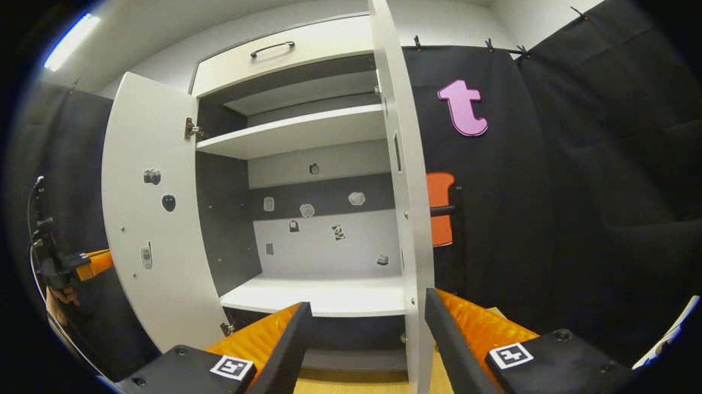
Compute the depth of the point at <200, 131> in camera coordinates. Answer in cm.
53.5 cm
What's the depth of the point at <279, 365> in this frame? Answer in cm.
7.3 cm
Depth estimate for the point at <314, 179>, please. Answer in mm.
798 mm
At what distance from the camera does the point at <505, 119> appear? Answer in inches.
33.1 in
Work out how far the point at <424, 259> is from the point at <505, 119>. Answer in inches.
39.0 in
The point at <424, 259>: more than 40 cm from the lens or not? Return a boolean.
False
